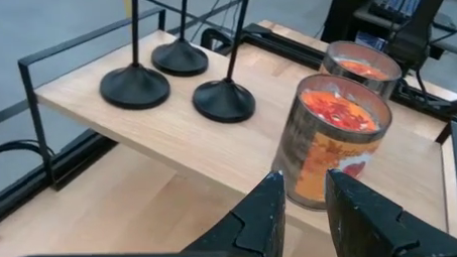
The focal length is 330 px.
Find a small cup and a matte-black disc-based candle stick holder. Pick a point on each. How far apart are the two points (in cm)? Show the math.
Small cup: at (355, 61), depth ≈ 31.5 cm
Matte-black disc-based candle stick holder: at (133, 87), depth ≈ 32.1 cm
Offset across the image ≈ 21.8 cm
Depth offset = 32.1 − 31.5 = 0.6 cm
Total distance = √(offset across the image² + depth offset²) = √(21.8² + 0.6²) = 21.8 cm
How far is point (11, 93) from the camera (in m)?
1.68
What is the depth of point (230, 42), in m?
0.75
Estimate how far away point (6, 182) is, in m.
1.27
